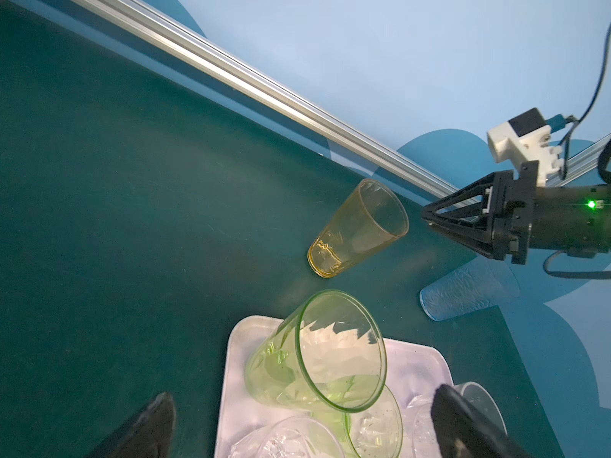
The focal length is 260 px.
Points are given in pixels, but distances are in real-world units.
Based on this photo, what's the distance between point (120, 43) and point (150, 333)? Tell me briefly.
They're about 39.9 cm apart.
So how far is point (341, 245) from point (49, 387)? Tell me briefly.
Around 29.8 cm.
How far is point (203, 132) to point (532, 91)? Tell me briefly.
Approximately 59.0 cm.
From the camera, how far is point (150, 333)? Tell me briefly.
Approximately 24.0 cm.
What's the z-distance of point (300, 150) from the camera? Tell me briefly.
The camera is 51.3 cm from point (300, 150).
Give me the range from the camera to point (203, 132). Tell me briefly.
It's about 39.9 cm away.
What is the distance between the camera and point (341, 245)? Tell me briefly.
The camera is 33.0 cm from point (341, 245).
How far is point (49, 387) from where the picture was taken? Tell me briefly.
I'd estimate 18.9 cm.
